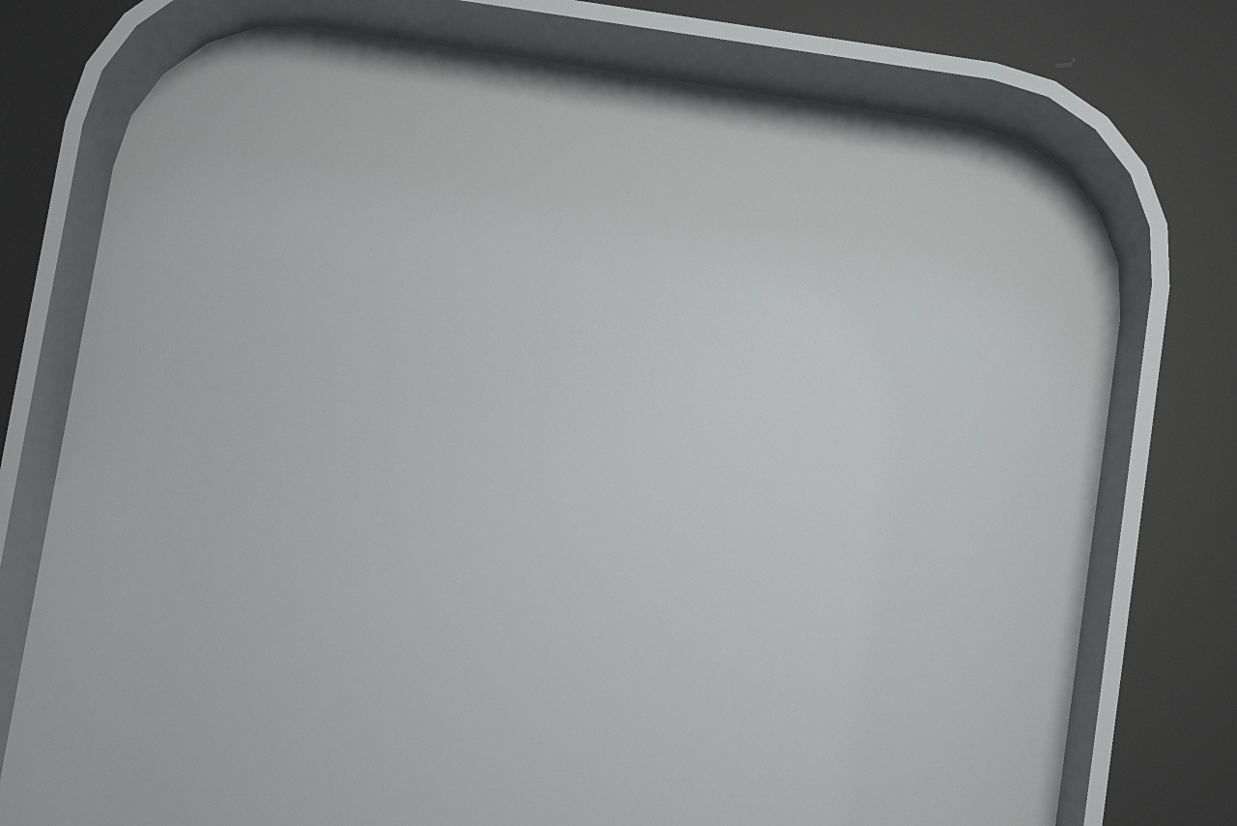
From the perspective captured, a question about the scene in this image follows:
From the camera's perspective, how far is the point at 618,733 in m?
0.516

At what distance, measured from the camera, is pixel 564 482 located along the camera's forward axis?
20.61 inches

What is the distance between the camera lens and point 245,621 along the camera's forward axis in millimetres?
519

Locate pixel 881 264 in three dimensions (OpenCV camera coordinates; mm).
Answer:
(49, -27, 530)

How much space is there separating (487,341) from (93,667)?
93 mm

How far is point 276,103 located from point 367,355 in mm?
51

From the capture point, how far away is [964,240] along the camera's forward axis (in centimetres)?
53.1

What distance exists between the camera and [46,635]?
1.702 ft

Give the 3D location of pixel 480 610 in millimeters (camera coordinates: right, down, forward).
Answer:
(-25, 36, 520)

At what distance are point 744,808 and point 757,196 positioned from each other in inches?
4.42

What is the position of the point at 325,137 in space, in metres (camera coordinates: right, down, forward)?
(-0.055, -0.051, 0.533)

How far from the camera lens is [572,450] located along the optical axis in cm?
52.4

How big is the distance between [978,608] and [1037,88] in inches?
3.71

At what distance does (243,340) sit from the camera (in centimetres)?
52.7

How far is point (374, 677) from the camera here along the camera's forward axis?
1.699 ft

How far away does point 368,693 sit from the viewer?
51.7 cm

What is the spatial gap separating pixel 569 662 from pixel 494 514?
0.030 metres

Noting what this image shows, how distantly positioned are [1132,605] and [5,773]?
0.206 m
